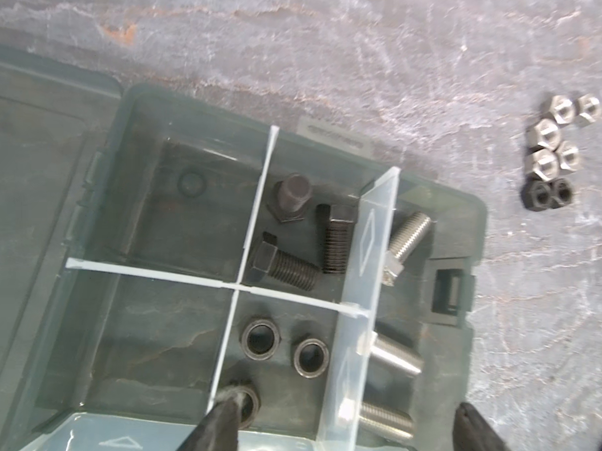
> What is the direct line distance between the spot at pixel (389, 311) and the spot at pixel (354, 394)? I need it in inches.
Estimated: 2.9 inches.
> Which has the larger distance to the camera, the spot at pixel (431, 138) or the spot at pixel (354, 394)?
the spot at pixel (431, 138)
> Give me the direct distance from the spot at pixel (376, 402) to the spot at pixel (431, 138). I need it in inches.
Around 7.0 inches, point to point.
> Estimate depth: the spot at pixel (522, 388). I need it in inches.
It's about 8.9 inches away.
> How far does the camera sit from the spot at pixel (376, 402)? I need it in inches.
8.0 inches from the camera.
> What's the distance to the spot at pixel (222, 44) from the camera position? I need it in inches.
The camera is 8.8 inches from the spot at pixel (222, 44).
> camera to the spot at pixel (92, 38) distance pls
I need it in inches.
It's 8.3 inches away.
